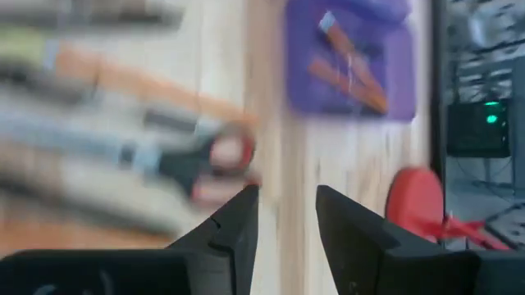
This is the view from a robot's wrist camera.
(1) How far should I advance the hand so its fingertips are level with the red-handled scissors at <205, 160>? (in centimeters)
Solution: 10.8 cm
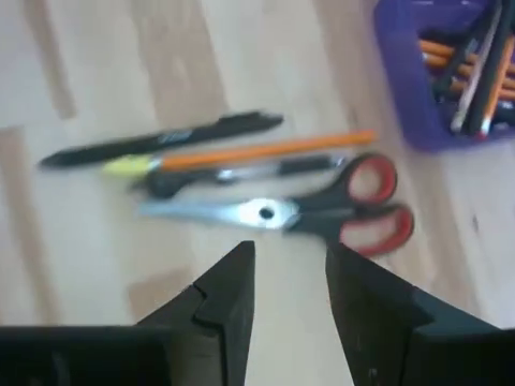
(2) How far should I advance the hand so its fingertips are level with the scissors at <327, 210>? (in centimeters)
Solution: 12.2 cm
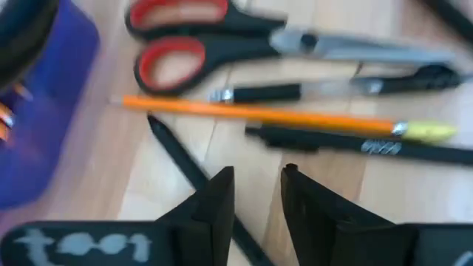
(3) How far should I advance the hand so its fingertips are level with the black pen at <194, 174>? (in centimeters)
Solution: 2.5 cm
